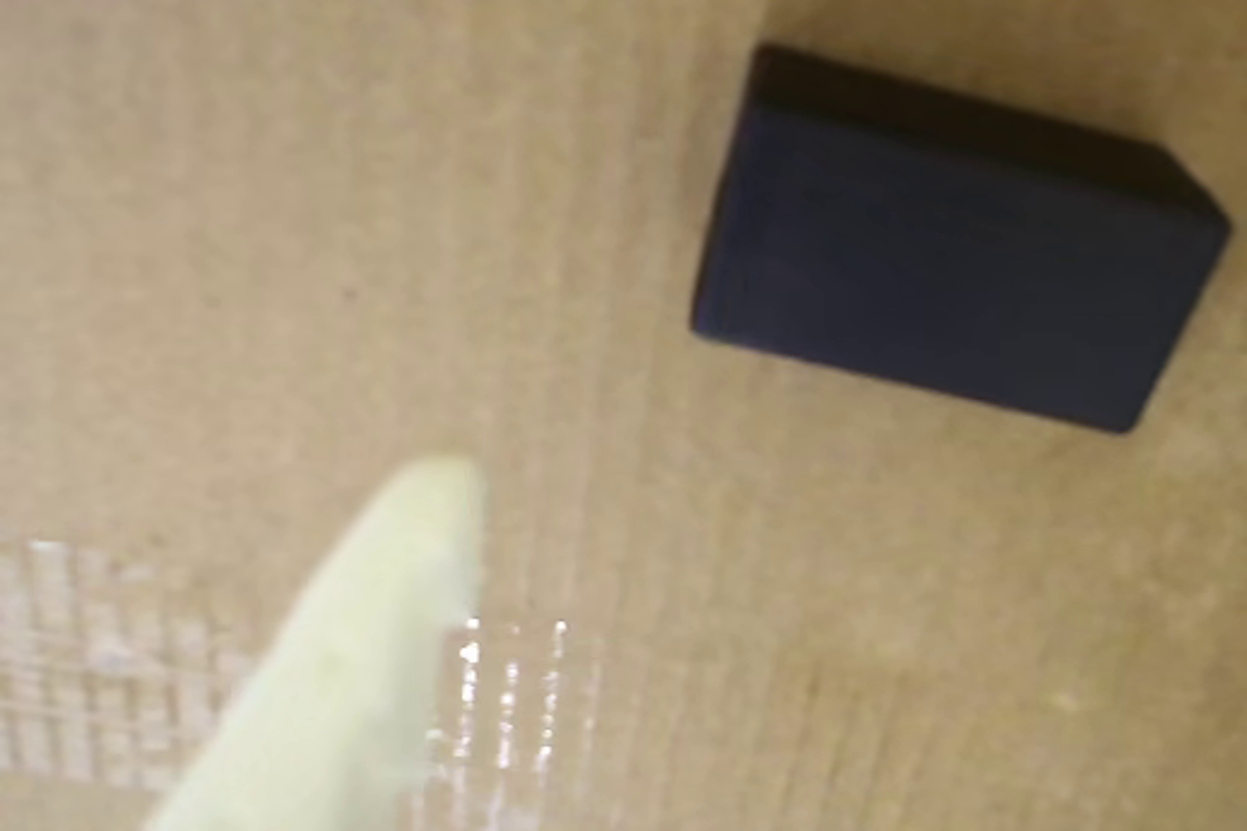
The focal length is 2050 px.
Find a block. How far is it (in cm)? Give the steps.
Location: (959, 242)
Endpoints: (718, 185), (1193, 310)
Span in the image = √((1193 - 718)² + (310 - 185)²) = 491 px
True span ≈ 3.4 cm
Depth = focal length × true span / span in the image = 2050 × 3.4 / 491 = 14.2 cm
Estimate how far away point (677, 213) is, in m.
0.157
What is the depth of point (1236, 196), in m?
0.159
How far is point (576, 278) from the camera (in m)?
0.160
